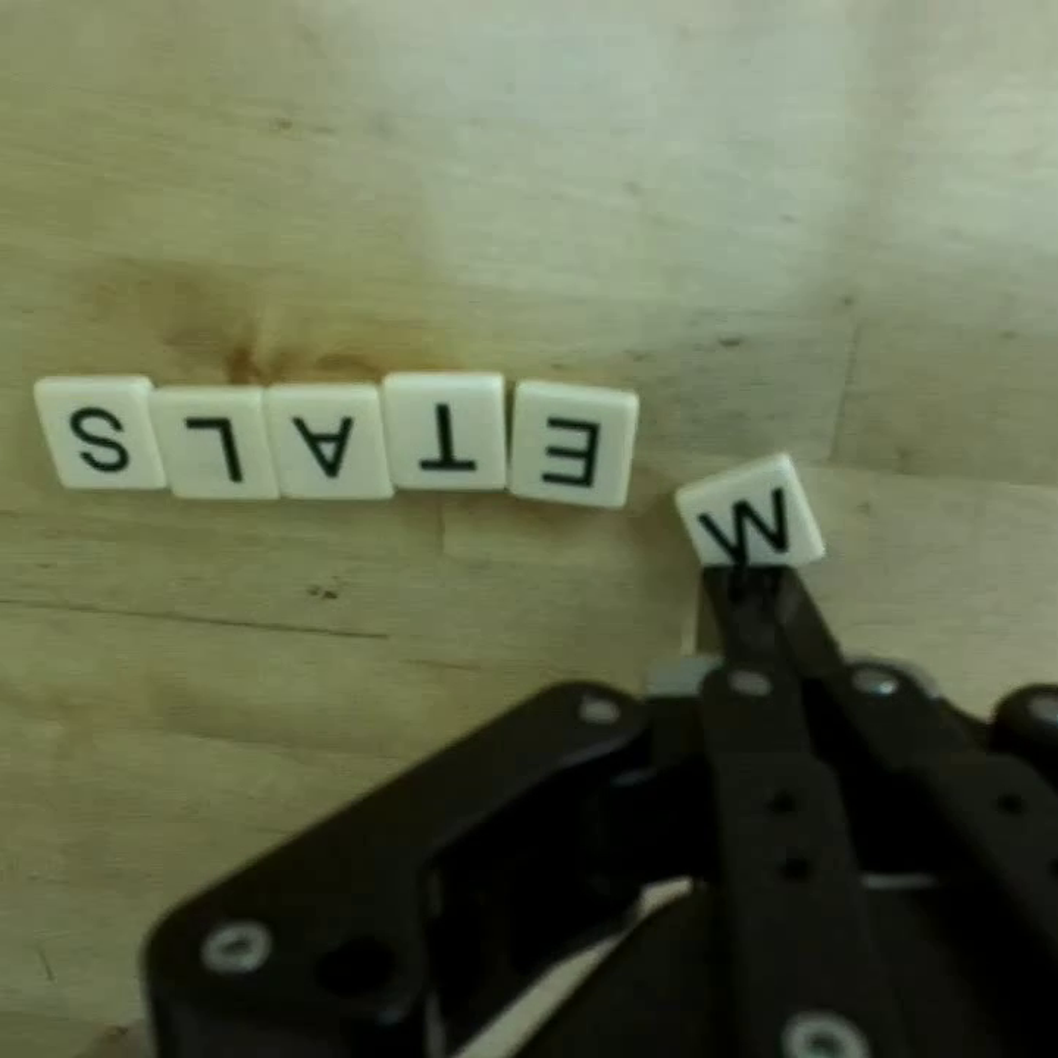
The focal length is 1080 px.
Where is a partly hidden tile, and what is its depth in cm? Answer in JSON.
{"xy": [745, 512], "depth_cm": 16.8}
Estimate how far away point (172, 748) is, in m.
0.212
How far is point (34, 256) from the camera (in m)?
0.164
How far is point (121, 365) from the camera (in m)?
0.172
